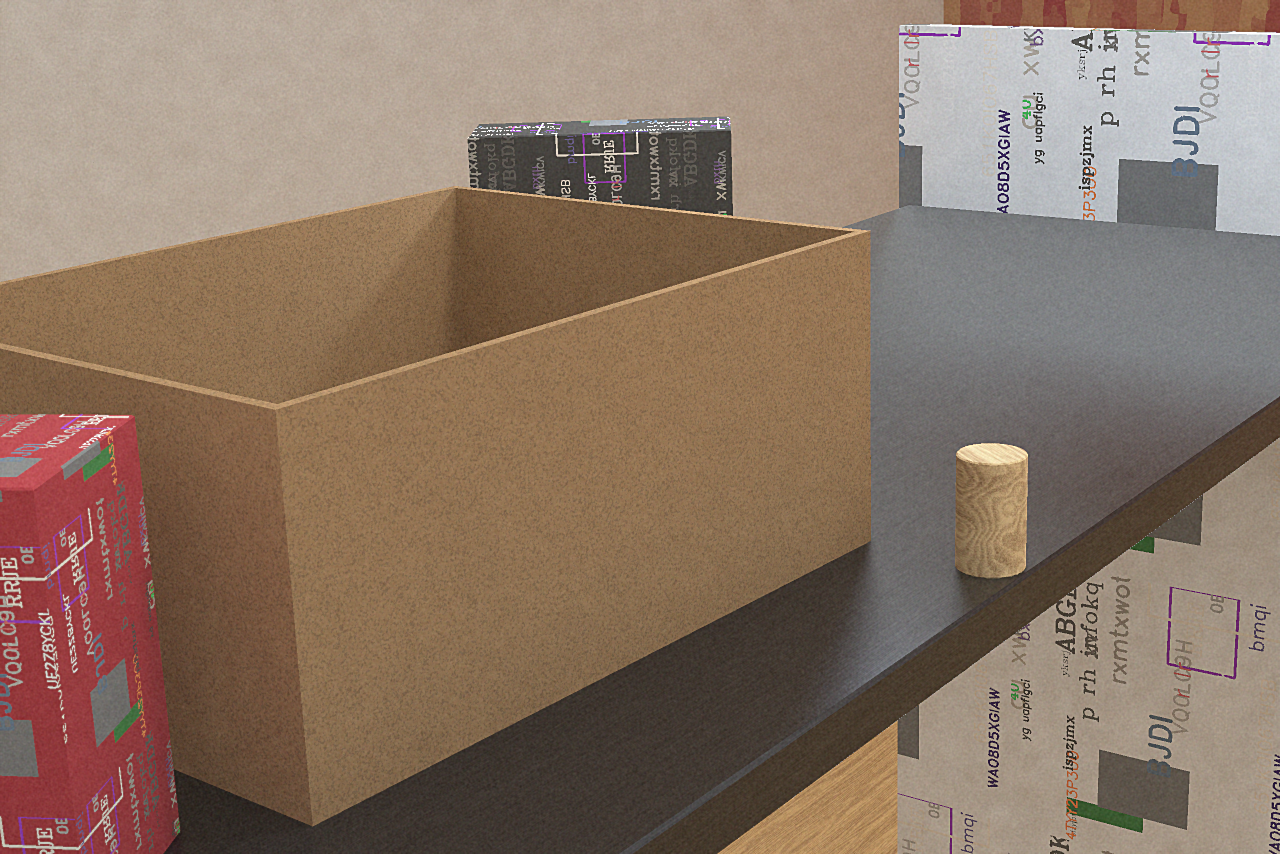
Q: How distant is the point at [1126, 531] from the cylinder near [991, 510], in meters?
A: About 0.155 m
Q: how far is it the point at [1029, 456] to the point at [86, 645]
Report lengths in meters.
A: About 0.677 m
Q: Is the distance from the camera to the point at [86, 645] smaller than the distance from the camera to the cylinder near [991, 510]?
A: Yes
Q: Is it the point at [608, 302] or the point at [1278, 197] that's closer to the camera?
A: The point at [608, 302]
